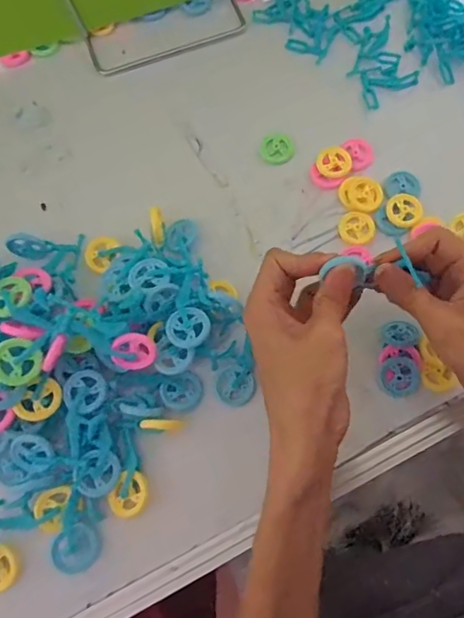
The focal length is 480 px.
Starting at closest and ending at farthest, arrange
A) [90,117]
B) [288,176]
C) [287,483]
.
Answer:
[287,483] → [288,176] → [90,117]

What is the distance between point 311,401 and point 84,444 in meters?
0.17

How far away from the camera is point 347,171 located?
0.40 metres

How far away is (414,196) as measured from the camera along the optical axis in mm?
381

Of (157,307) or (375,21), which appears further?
(375,21)

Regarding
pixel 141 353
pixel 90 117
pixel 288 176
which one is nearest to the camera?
pixel 141 353

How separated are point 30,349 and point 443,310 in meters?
0.26

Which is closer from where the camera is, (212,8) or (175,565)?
(175,565)

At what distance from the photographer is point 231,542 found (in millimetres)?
341

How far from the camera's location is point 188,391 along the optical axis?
36.3 centimetres

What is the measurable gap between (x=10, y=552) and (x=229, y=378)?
179 mm

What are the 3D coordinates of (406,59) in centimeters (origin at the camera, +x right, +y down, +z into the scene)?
(16.5, -23.6, 42.9)

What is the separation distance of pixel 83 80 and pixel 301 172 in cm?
22.5

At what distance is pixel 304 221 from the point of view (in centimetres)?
39.8

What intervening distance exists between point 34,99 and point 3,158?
6.5cm

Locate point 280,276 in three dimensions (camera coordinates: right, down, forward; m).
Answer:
(0.031, -0.021, 0.294)

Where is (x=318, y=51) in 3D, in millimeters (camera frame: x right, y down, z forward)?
(83, -244, 441)

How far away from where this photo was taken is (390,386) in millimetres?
343

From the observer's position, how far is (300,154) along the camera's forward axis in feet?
1.36

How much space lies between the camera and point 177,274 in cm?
36.1

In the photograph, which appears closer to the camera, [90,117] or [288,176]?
[288,176]

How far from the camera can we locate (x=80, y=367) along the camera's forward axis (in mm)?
356

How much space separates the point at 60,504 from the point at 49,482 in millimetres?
17
